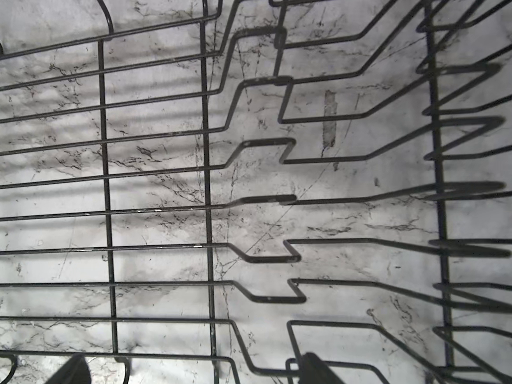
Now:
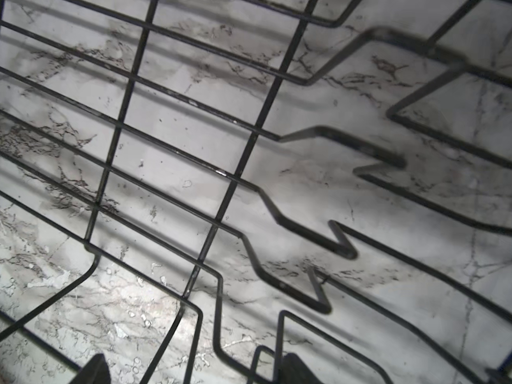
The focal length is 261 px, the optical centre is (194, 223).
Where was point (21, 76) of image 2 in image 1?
out of view
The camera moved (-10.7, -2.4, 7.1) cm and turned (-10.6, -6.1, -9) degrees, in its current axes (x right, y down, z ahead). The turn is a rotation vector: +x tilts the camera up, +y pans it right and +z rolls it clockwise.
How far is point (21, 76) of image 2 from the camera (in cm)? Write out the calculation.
In image 1: out of view, so can't triangulate
Depth ≈ 20.3 cm
